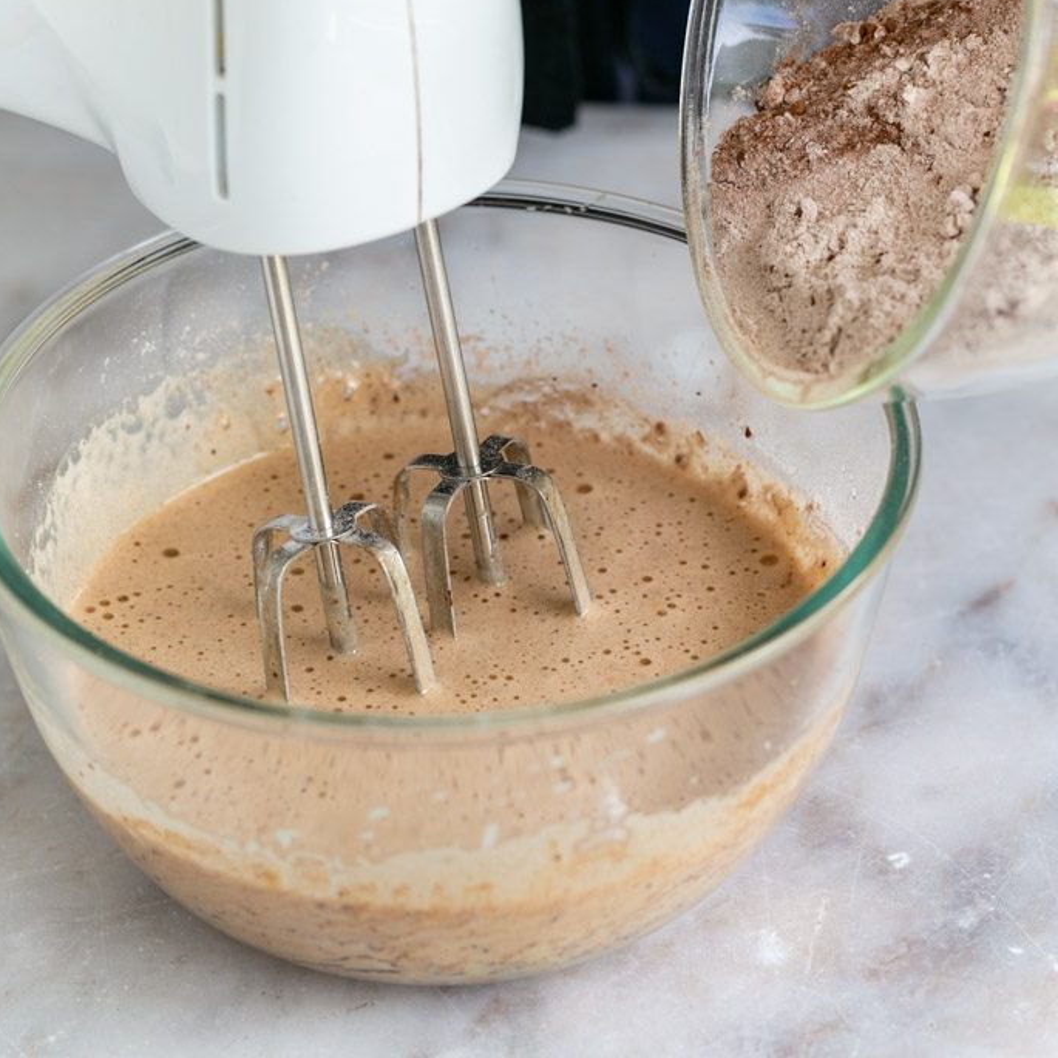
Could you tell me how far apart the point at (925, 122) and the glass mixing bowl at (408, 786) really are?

19.6cm

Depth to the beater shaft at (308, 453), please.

72.8cm

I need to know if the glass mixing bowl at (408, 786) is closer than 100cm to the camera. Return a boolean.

true

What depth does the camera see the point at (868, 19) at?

74.3cm

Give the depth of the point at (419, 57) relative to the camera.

64.1cm

